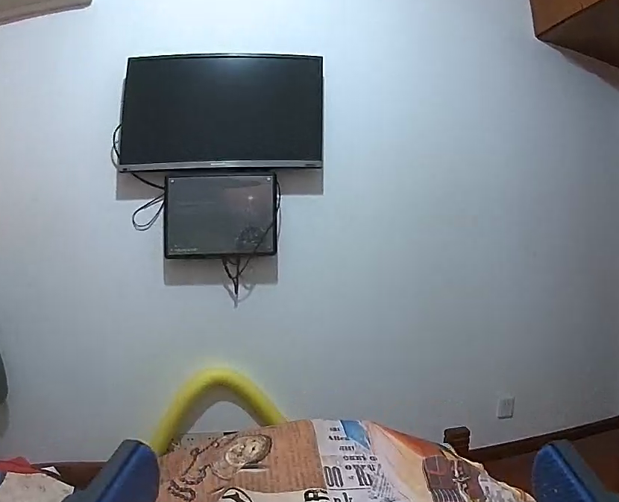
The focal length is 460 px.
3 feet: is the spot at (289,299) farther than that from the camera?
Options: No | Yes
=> Yes
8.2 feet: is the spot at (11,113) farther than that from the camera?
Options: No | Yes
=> No
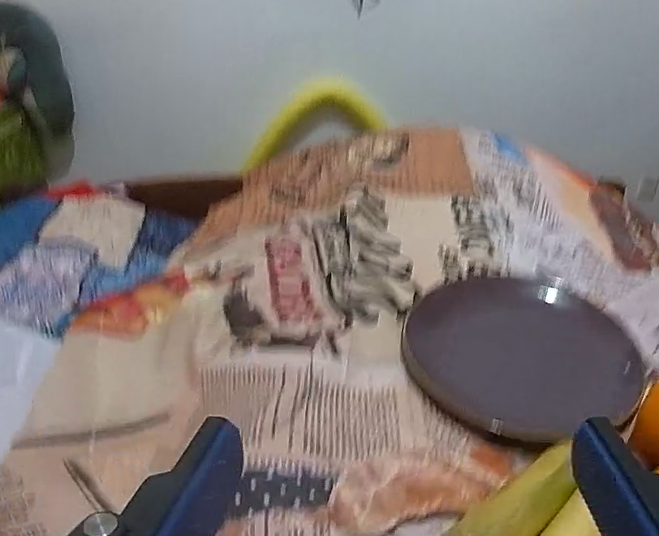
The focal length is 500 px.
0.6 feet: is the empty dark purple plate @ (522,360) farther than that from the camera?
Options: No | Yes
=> Yes
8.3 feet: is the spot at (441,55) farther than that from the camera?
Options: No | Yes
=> No
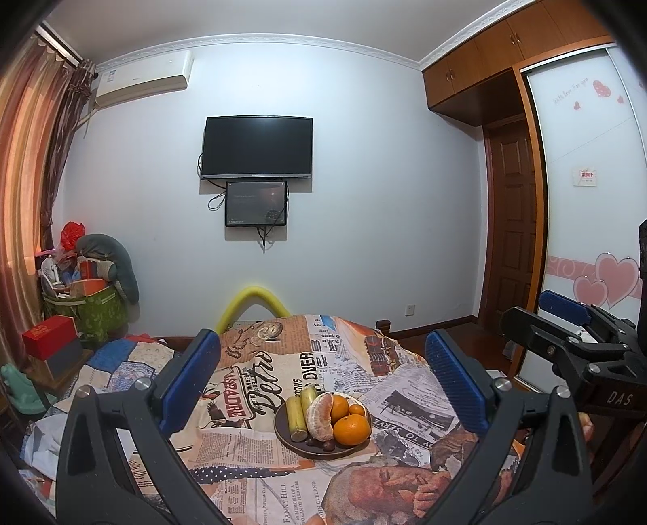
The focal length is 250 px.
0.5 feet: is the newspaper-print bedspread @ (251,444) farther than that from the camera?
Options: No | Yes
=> Yes
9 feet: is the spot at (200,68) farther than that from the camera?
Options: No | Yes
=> No
